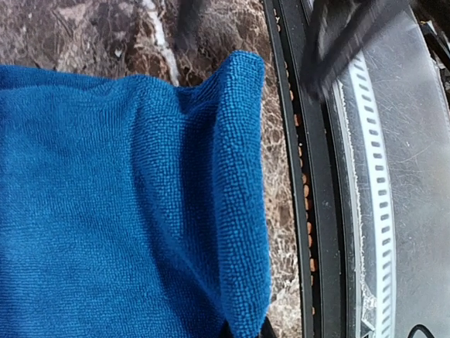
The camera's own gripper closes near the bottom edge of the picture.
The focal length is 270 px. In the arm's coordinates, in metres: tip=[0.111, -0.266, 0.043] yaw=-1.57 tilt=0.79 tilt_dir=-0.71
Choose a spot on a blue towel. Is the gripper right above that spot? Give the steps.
Blue towel: at (134, 233)
Where the gripper would land: (210, 307)
Offset right in the picture: about -0.037 m
Offset up in the picture: about 0.037 m
Picture right, in the arm's axes = (cos(yaw), sin(yaw)) = (cos(-1.57), sin(-1.57)) = (0.001, -1.000)
Picture up, in the arm's axes = (-sin(yaw), cos(yaw)) = (1.000, 0.001)
Move = offset right * picture right + offset up * picture up = -0.037 * (0.001, -1.000) + 0.037 * (1.000, 0.001) = (0.037, 0.037) m
Goal = tip + move = (0.111, -0.266) + (0.037, 0.037) = (0.148, -0.229) m
Distance to move = sqrt(0.037^2 + 0.037^2) = 0.052 m
Lined up (within 0.02 m)? 0.052 >= 0.02, so no
